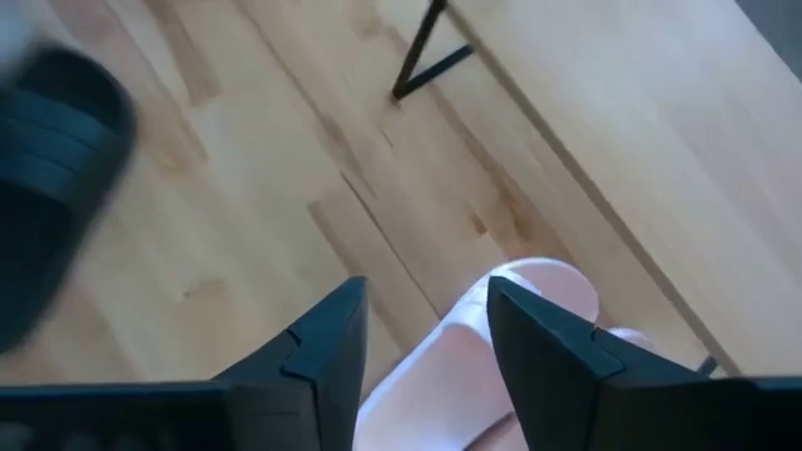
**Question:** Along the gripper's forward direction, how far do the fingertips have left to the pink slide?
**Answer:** Depth-wise, along the approach, the pink slide lies in front of the fingers by 6.4 inches.

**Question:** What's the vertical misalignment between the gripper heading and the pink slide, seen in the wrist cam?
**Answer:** The end-effector-frame vertical offset from the gripper line to the pink slide comes out to 7.9 inches down.

